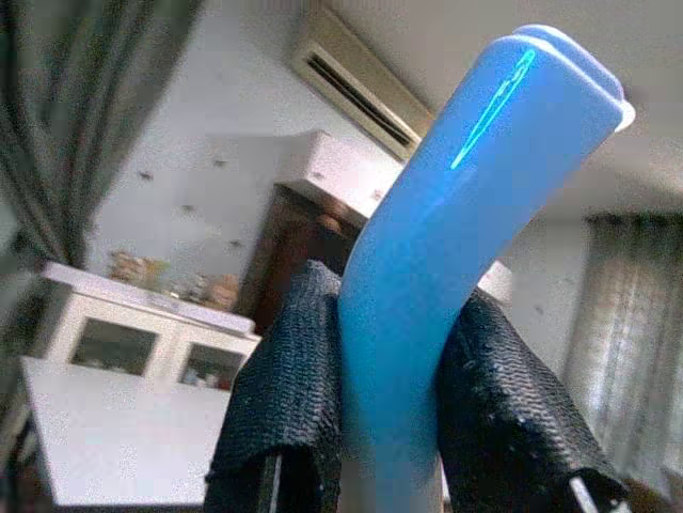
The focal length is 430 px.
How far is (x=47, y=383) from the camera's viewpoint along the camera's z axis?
86.5cm

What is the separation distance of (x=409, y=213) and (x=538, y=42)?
0.033 meters

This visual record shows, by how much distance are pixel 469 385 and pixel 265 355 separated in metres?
0.031

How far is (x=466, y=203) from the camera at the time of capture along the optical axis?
0.068 meters

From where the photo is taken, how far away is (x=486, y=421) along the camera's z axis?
0.061 m

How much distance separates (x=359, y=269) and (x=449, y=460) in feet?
0.110

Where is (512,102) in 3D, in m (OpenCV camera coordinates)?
(0.026, -0.023, 0.066)

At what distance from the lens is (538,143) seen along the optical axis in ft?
0.222

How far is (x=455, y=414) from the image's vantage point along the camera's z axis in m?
0.068

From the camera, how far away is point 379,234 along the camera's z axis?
0.073 meters

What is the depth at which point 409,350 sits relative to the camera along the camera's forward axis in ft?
0.238

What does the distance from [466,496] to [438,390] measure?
0.056 feet

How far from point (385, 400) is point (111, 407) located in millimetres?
949

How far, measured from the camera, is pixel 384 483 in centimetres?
7.4

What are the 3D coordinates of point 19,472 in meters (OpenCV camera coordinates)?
(-0.647, 0.440, 0.872)

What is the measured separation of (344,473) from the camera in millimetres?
73

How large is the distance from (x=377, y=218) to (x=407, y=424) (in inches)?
1.40

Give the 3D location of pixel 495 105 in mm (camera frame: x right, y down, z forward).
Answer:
(24, -23, 67)
